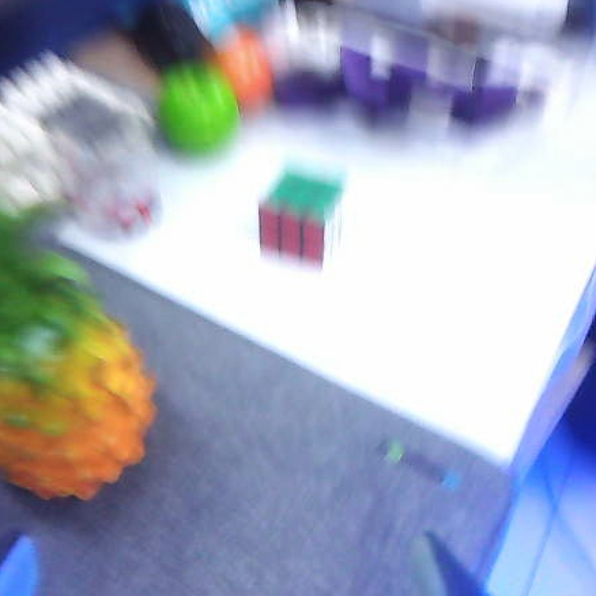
How far is the cube from my fingertips in inches? Answer: 15.3
